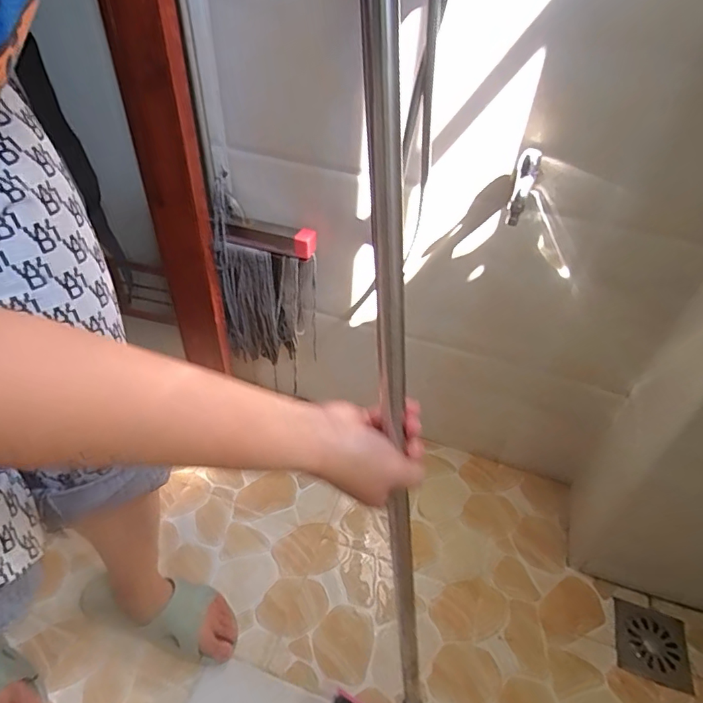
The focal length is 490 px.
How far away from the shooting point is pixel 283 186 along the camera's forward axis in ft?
2.665

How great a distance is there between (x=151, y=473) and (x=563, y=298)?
65.8cm

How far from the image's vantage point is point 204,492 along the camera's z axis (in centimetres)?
97.5

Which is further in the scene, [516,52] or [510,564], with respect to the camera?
[510,564]

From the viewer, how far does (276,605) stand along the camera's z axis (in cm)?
83.6

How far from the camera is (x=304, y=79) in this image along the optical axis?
66.2 centimetres

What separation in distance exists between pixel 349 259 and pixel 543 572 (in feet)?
2.230

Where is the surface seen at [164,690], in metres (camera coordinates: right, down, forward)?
(-0.279, 0.506, 0.725)

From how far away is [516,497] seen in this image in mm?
1011

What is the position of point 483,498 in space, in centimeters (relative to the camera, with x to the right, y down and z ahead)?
(27.5, 30.5, 101.0)

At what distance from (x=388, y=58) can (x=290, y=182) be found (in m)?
0.594

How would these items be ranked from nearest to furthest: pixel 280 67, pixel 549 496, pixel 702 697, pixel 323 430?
pixel 323 430
pixel 280 67
pixel 702 697
pixel 549 496

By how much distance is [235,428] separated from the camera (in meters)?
0.285

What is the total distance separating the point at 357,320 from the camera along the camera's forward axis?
94.0 centimetres

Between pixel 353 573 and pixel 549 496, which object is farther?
pixel 549 496

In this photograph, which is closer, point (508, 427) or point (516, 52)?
point (516, 52)

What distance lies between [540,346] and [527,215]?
264 mm

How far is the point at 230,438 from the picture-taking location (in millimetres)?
282

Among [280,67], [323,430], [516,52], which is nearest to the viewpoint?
[323,430]

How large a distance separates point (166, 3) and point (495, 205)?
0.491 meters

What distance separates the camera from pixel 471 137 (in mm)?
673

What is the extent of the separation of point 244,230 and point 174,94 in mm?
255

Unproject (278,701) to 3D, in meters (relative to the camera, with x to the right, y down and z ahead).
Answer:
(-0.110, 0.527, 0.732)
